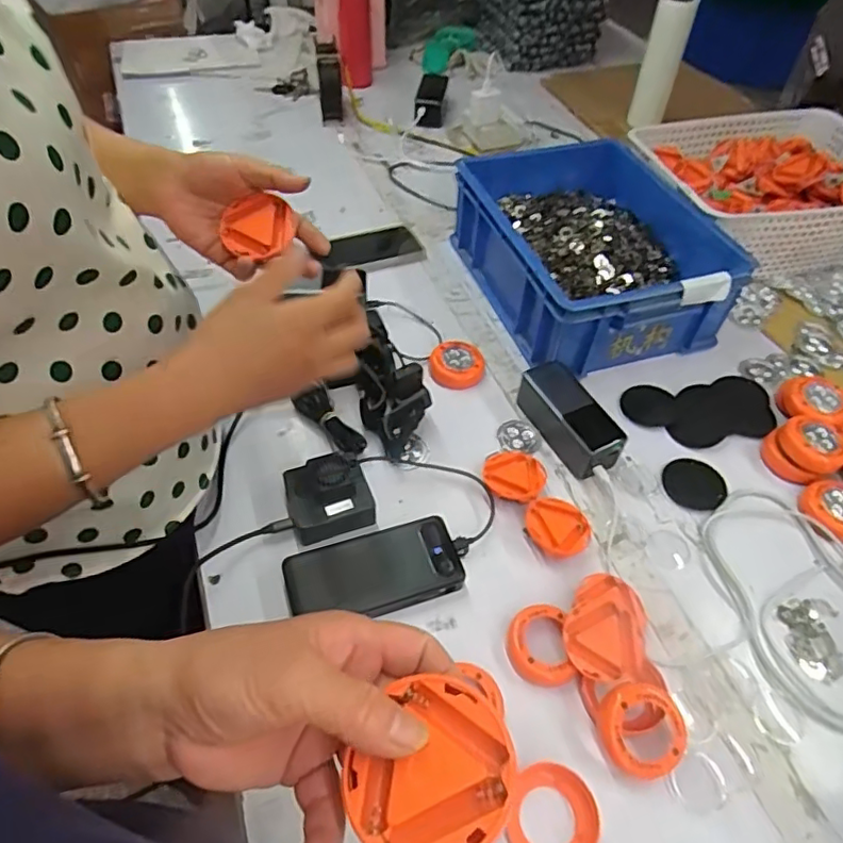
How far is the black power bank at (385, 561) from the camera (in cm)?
56.2
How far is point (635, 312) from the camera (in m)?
0.77
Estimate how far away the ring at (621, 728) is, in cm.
47.6
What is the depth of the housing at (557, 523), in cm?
60.6
